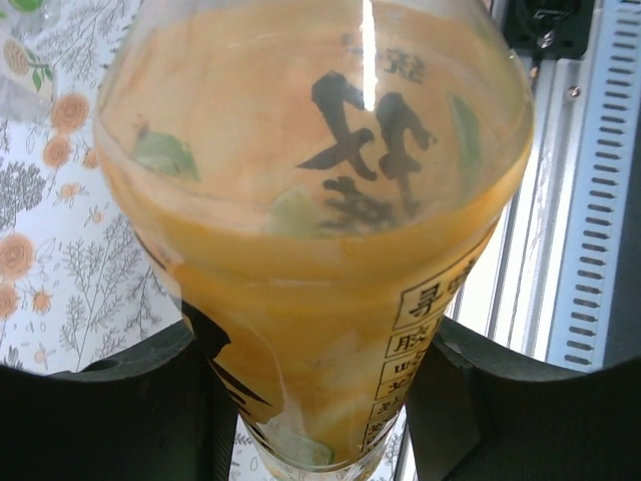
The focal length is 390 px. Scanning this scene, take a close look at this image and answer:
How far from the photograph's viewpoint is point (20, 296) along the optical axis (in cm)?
35.7

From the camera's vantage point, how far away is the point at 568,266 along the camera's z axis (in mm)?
309

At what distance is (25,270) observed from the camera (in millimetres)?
361

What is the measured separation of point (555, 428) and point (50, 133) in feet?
1.504

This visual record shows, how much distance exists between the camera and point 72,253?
358 millimetres

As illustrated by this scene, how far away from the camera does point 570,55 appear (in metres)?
0.326

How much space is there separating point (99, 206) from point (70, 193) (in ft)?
0.111

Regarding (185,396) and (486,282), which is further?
(486,282)

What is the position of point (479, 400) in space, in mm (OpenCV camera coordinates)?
(29, 28, 69)

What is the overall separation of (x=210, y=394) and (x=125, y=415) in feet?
0.130

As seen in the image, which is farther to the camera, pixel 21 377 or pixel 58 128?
pixel 58 128

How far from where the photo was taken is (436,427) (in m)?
0.093

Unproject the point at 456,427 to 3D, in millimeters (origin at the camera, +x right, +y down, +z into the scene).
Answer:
(28, 38, 79)

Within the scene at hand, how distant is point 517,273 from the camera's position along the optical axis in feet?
1.024

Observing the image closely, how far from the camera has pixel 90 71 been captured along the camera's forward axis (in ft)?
1.265

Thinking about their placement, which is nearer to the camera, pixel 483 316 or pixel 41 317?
pixel 483 316

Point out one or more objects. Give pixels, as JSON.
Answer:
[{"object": "orange bottle", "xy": [311, 200]}]
